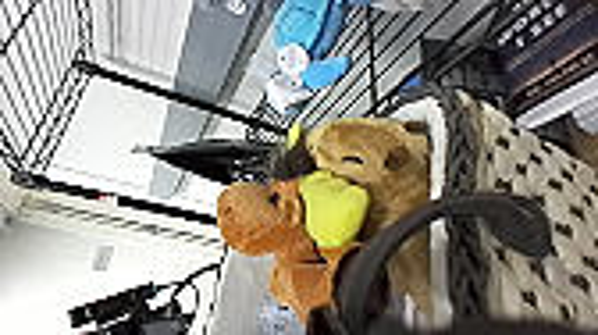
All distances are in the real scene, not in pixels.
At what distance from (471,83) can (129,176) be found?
1356 millimetres

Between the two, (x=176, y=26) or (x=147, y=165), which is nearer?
(x=176, y=26)

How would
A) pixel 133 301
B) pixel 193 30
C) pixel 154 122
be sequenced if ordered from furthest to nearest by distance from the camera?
pixel 154 122, pixel 193 30, pixel 133 301

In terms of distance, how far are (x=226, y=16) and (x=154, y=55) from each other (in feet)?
0.912

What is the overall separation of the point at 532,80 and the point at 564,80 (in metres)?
0.047

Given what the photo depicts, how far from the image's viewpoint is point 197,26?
665mm

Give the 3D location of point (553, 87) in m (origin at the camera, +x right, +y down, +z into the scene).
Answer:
(0.377, -0.119, 0.442)

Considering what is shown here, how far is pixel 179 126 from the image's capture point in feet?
3.361

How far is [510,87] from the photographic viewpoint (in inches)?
19.97

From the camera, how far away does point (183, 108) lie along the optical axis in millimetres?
940

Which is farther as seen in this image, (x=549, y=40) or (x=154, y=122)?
(x=154, y=122)

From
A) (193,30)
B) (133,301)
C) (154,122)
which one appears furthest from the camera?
(154,122)

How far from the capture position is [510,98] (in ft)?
1.645

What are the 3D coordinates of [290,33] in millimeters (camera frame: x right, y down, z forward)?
(0, -201, 458)

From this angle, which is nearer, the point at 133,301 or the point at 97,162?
the point at 133,301

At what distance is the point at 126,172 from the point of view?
1362 millimetres

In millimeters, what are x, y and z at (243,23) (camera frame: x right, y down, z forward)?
(-97, -306, 644)

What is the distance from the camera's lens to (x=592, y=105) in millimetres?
440

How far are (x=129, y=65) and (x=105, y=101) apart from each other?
19.0 centimetres

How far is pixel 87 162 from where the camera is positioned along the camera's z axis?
4.178ft

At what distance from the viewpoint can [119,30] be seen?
737 mm

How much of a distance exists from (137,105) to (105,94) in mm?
90

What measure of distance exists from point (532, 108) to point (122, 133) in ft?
3.764
